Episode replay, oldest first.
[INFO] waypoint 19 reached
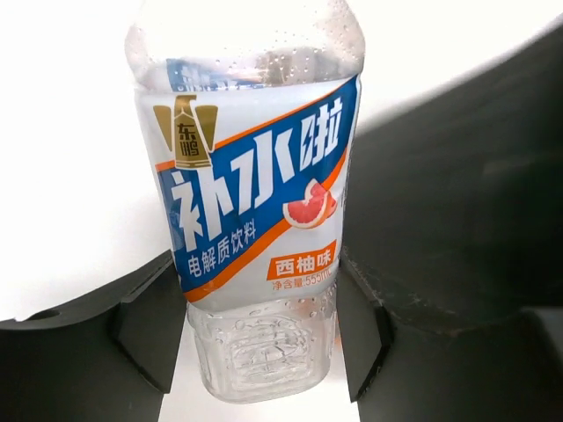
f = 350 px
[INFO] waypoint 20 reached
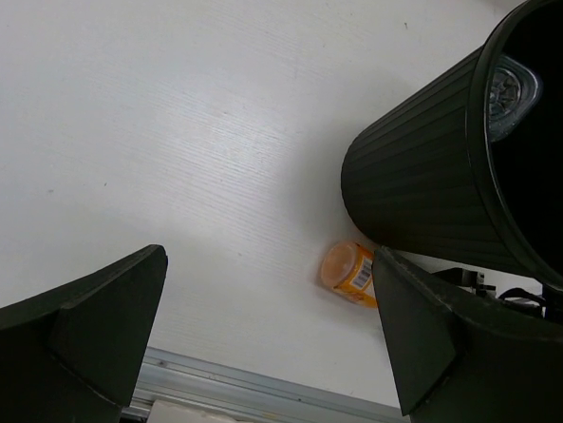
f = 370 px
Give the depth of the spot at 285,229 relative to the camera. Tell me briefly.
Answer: Roughly 47.9 cm.
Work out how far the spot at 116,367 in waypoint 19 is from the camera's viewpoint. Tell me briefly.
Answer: Close to 6.0 cm.
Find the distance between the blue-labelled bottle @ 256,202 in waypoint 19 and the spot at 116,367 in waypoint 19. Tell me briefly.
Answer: Looks like 5.4 cm.
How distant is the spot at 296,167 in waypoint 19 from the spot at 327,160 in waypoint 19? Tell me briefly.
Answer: Best guess: 0.9 cm.
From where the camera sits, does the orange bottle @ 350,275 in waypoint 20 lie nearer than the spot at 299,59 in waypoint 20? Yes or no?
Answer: yes
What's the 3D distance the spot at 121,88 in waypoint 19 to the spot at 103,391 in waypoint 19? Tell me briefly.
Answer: Straight line: 31.7 cm.
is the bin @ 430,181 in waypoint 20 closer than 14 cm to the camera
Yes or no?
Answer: no
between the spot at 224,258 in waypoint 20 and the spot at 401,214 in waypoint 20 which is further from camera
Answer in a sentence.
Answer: The spot at 224,258 in waypoint 20 is deeper.
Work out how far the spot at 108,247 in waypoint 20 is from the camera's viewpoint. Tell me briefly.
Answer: Estimated at 42.1 cm.
